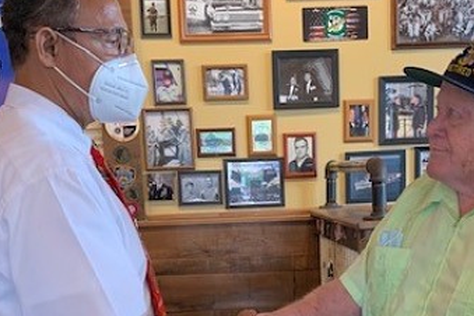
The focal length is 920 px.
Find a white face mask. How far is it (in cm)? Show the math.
Position in the image: (113, 87)
Edges: (59, 32), (139, 113)
Size in pixels = sqrt((139 - 59)^2 + (113 - 32)^2) = 114 px
Actual size ≈ 19.5 cm
Depth = focal length * actual size / size in pixels = 920 * 19.5 / 114 = 157.4 cm
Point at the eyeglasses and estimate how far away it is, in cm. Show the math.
Position in the image: (106, 38)
Edges: (55, 28), (130, 44)
Size in pixels = sqrt((130 - 55)^2 + (44 - 28)^2) = 77 px
Actual size ≈ 12.9 cm
Depth = focal length * actual size / size in pixels = 920 * 12.9 / 77 = 154.1 cm
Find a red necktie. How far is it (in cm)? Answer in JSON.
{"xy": [132, 211], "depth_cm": 158.6}
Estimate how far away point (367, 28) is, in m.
3.304
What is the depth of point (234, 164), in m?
3.339
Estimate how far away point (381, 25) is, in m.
3.315
